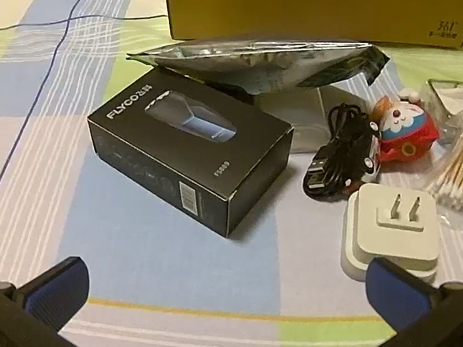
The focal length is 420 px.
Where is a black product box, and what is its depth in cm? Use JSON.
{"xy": [200, 149], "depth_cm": 26.6}
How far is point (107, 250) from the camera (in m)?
0.267
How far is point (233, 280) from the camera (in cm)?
25.4
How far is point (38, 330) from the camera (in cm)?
7.2
